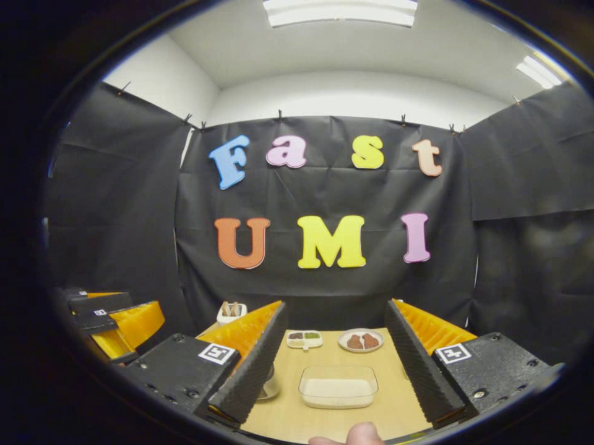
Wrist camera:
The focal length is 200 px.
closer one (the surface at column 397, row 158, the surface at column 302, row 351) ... the surface at column 302, row 351
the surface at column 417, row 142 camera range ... 105 centimeters
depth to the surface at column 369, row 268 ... 96 centimeters
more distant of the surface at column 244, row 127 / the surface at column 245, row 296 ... the surface at column 244, row 127
